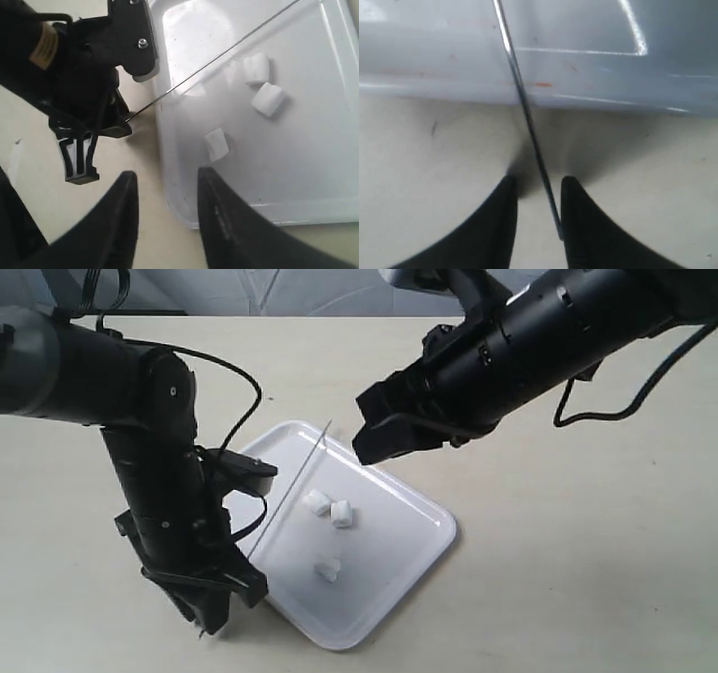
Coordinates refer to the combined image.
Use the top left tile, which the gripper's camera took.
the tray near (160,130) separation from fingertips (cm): 19.8
